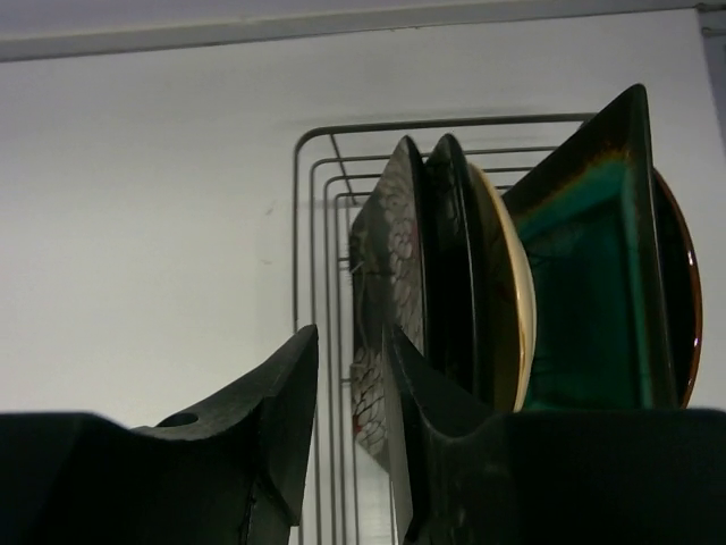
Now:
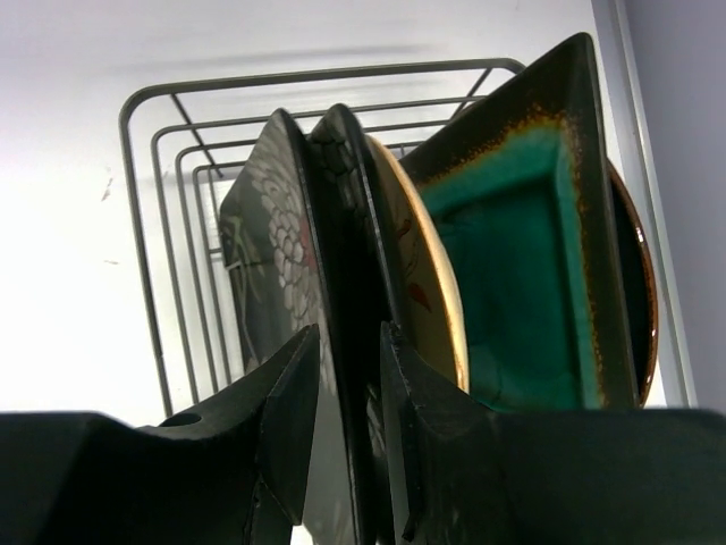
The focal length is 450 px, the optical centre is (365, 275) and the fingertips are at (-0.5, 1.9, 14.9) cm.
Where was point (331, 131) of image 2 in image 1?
[441, 155]
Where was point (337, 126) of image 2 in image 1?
[445, 151]
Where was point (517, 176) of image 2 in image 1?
[593, 200]
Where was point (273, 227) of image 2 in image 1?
[392, 236]
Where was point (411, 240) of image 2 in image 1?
[498, 246]
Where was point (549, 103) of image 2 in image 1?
[616, 139]
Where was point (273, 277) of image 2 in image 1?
[387, 279]
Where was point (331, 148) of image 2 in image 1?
[441, 169]
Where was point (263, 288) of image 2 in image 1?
[377, 291]
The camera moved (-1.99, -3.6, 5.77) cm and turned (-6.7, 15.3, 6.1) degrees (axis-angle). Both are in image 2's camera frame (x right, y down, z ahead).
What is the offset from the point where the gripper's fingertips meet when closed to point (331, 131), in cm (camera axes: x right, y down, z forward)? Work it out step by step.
Match in image 1: (441, 155)
Lens distortion: small
Corrected for the turn = (441, 155) rotated by (6.7, -15.3, -6.1) degrees = (304, 96)
Shift in y = 96 - 131 = -35 px
Pixels from centre = 96 - 275 = -179 px
Depth = (focal length · move down - pixels from centre · move ahead) / shift = (450 · (-3.6) - (-179) · 5.77) / (-35) = (-1620 - (-1032.83)) / (-35) = -587.17 / (-35) = 16.8 cm
Right of the camera = (x - centre x) · depth / focal length = (331 - 365) · 16.8 / 450 = -1.3 cm
Down from the camera = (y - centre y) · depth / focal length = (131 - 275) · 16.8 / 450 = -5.4 cm
From the fingertips = (right, down, depth) - fingertips = (-1.3, -5.4, 16.8) - (-0.5, 1.9, 14.9) = (-0.8, -7.3, 1.9) cm
If I closed now, would that point be between the fingertips? no
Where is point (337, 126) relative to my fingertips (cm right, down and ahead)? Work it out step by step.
Match in image 1: (445, 151)
Lens distortion: small
Corrected for the turn = (445, 151) rotated by (6.7, -15.3, -6.1) degrees = (308, 92)
Shift in y = 92 - 126 = -34 px
Pixels from centre = 92 - 275 = -183 px
Depth = (focal length · move down - pixels from centre · move ahead) / shift = (450 · (-3.6) - (-183) · 5.77) / (-34) = (-1620 - (-1055.91)) / (-34) = -564.09 / (-34) = 16.6 cm
Right of the camera = (x - centre x) · depth / focal length = (337 - 365) · 16.6 / 450 = -1.0 cm
Down from the camera = (y - centre y) · depth / focal length = (126 - 275) · 16.6 / 450 = -5.5 cm
From the fingertips = (right, down, depth) - fingertips = (-1.0, -5.5, 16.6) - (-0.5, 1.9, 14.9) = (-0.5, -7.4, 1.7) cm
If I closed now, would that point be between the fingertips? no
